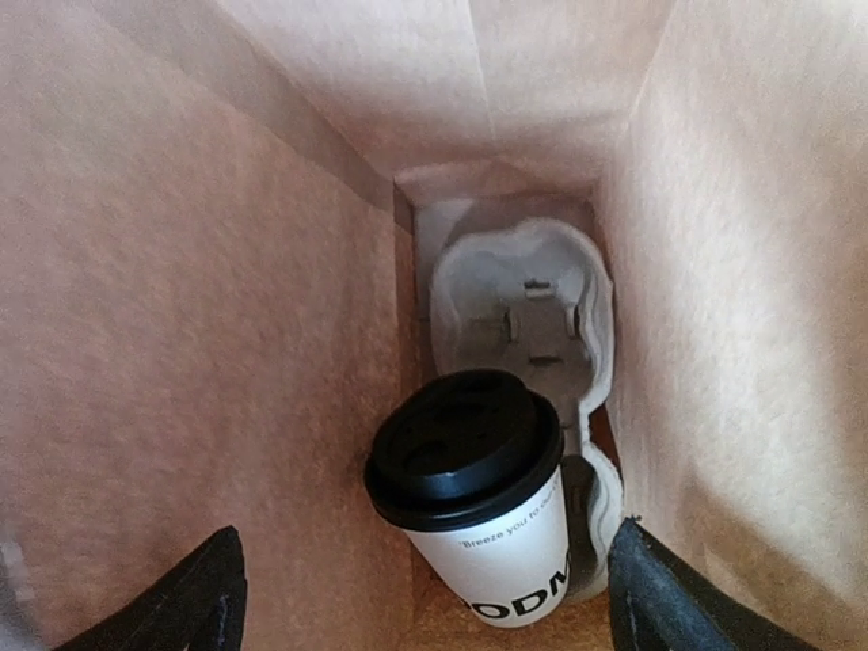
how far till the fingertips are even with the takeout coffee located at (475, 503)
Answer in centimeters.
5
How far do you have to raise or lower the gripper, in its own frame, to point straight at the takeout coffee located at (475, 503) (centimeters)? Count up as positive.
-4
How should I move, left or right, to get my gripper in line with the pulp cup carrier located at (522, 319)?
right
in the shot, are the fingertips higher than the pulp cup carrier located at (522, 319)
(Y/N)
N
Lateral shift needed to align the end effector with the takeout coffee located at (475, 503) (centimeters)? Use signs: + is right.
2
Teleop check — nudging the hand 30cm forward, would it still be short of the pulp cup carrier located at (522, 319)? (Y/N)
N
